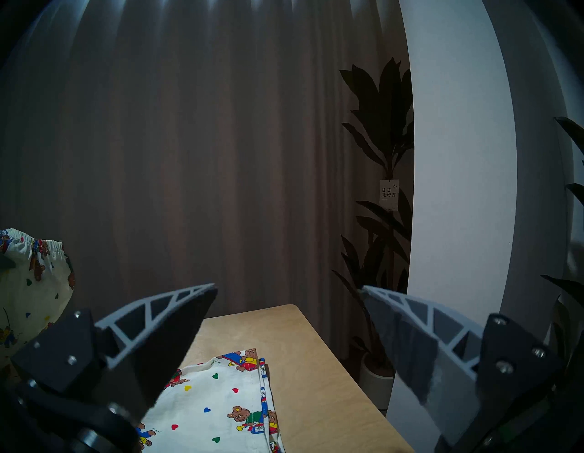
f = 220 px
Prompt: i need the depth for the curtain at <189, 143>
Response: 0.878 meters

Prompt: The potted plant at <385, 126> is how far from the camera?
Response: 0.816 meters

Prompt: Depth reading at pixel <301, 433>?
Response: 0.226 meters

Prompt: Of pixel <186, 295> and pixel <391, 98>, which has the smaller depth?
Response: Pixel <186, 295>

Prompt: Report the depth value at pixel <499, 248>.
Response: 0.293 meters

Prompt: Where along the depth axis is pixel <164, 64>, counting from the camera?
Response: 0.807 meters

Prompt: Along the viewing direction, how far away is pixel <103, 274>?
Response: 0.834 meters

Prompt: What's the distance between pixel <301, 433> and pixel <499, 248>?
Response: 0.381 meters

